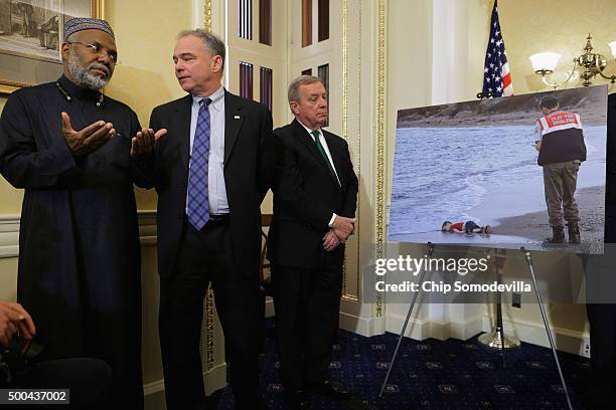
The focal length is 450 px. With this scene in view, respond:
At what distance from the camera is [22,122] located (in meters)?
1.58

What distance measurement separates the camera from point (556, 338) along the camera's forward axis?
315cm

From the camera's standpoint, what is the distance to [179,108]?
6.42ft

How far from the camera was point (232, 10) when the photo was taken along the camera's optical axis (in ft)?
12.5

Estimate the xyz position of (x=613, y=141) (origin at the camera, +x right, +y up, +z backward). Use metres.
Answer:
(1.40, 0.29, -2.08)

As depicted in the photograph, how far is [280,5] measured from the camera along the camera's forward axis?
13.4 ft

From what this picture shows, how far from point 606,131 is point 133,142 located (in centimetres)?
196

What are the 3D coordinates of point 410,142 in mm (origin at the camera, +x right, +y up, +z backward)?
(586, 361, -2598)

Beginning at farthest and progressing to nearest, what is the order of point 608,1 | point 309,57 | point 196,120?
1. point 309,57
2. point 608,1
3. point 196,120

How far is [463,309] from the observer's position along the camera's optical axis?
334cm

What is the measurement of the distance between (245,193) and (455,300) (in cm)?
220

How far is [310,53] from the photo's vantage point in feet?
12.8

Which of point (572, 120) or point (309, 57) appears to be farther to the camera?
point (309, 57)

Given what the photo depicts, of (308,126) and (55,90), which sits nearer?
(55,90)

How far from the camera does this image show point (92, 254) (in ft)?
5.41

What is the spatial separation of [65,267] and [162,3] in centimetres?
134

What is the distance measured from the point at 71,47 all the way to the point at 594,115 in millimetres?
2147

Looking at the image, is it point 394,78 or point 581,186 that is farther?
point 394,78

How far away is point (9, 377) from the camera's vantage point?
3.06 ft

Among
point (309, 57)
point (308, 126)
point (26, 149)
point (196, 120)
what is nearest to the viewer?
point (26, 149)

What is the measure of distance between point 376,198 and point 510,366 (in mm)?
1428

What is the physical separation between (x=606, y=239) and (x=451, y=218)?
693 mm

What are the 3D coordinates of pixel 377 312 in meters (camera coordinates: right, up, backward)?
(0.53, -0.82, -3.46)
